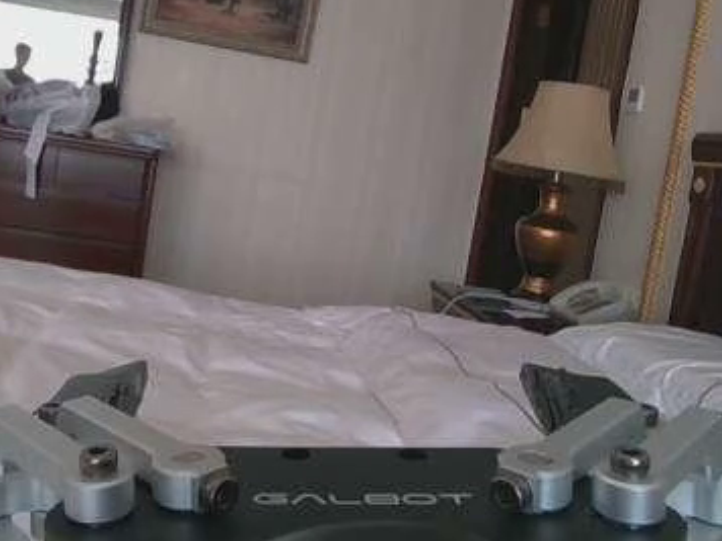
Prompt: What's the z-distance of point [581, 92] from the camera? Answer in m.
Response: 2.6

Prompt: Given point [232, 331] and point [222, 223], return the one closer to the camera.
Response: point [232, 331]

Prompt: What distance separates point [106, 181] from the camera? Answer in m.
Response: 3.2

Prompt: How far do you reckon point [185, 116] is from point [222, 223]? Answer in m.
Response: 0.5

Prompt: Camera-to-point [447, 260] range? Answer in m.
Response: 4.1

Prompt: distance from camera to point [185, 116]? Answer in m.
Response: 3.7

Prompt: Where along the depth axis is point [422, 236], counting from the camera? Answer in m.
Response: 4.0

